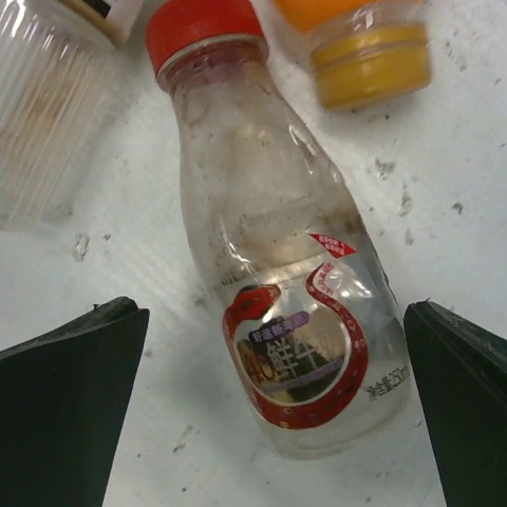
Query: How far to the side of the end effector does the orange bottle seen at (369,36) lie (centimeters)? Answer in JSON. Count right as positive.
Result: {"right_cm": 3.0}
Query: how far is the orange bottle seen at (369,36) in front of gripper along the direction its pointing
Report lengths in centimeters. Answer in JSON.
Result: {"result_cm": 5.9}
